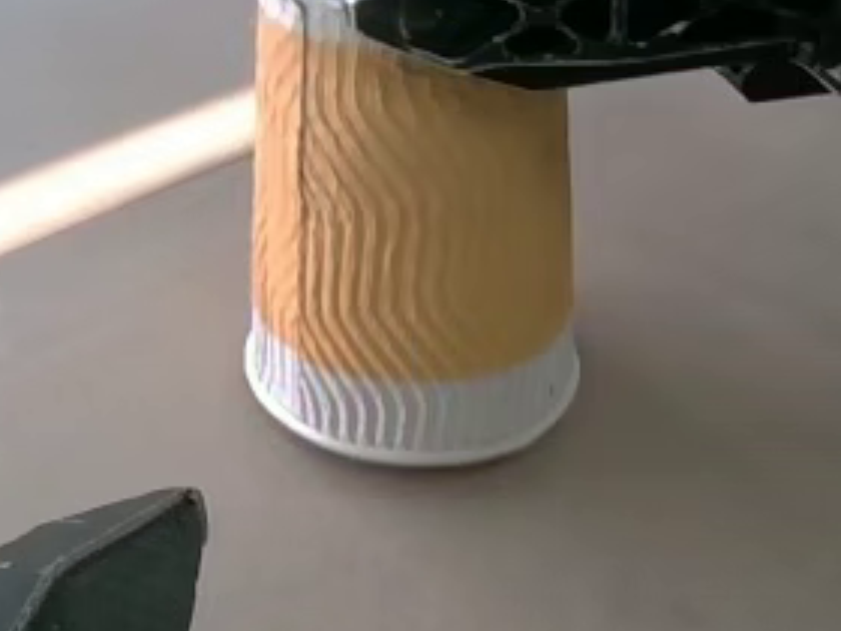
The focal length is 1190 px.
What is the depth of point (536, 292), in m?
0.232
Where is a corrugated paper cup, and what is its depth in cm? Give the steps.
Location: (409, 344)
Opposite edges: (256, 195), (569, 195)
Span in pixels = 569 - 256 = 313 px
Actual span ≈ 5.9 cm
Depth = focal length · actual span / span in pixels = 1190 · 5.9 / 313 = 22.4 cm
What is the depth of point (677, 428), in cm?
24.6
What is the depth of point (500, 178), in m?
0.210
